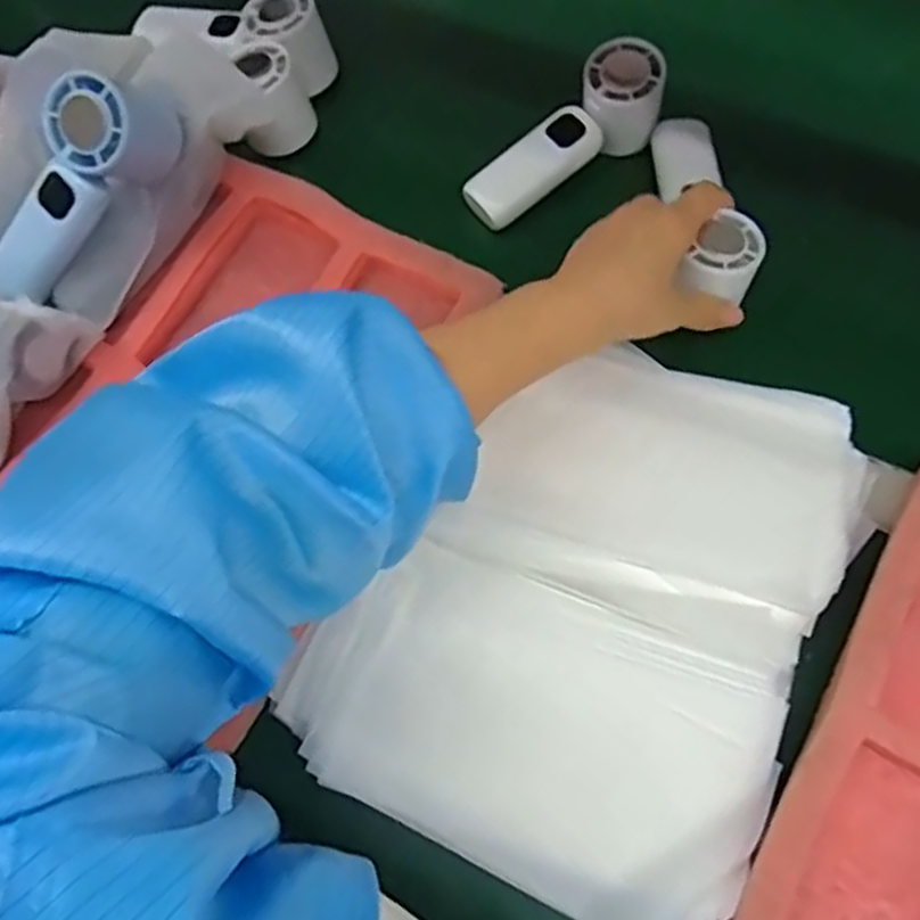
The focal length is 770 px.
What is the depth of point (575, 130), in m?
0.505
